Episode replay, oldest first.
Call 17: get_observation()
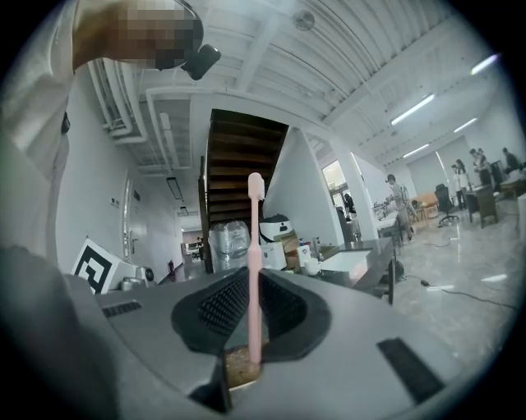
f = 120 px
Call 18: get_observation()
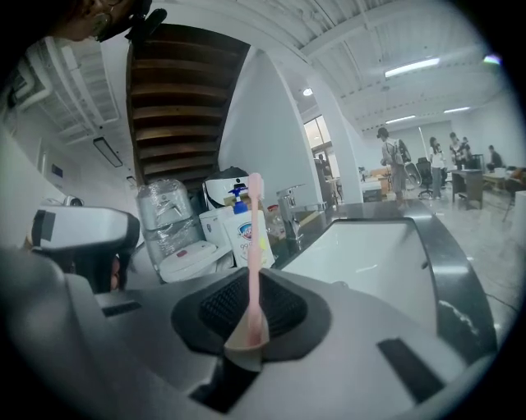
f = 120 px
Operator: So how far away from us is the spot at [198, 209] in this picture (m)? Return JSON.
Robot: {"result_m": 1.73}
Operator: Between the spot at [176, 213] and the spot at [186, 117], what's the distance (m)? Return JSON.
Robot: {"result_m": 1.19}
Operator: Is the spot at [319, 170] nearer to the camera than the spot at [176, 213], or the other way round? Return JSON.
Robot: {"result": "spot at [176, 213]"}
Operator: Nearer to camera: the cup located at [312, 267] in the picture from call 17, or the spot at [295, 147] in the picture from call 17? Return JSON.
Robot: {"result": "cup located at [312, 267] in the picture from call 17"}
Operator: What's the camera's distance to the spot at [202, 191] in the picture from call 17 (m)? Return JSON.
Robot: {"result_m": 2.52}
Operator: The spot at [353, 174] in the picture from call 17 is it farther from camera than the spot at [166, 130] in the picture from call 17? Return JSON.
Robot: {"result": true}
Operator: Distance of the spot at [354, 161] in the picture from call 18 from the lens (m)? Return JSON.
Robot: {"result_m": 1.27}
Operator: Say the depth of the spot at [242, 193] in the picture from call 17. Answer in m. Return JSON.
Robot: {"result_m": 2.48}
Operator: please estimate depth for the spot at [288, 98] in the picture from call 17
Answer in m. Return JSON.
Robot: {"result_m": 1.39}
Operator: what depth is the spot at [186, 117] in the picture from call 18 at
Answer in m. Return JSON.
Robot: {"result_m": 1.18}
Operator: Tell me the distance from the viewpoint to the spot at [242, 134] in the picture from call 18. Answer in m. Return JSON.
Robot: {"result_m": 1.39}
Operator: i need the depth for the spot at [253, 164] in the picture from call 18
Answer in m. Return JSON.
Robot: {"result_m": 1.40}
